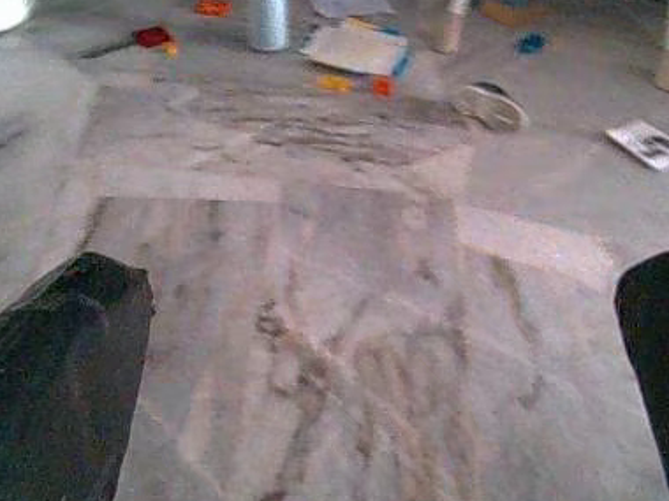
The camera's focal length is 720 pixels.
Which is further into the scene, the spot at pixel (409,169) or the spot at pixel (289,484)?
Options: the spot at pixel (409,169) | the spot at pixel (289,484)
the spot at pixel (409,169)

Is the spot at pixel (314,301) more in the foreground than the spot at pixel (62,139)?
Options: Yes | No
Yes

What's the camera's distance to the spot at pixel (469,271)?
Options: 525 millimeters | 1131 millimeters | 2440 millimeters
1131 millimeters

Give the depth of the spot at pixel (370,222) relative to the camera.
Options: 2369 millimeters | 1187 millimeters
1187 millimeters

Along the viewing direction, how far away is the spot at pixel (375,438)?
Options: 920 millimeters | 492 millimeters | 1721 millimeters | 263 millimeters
920 millimeters

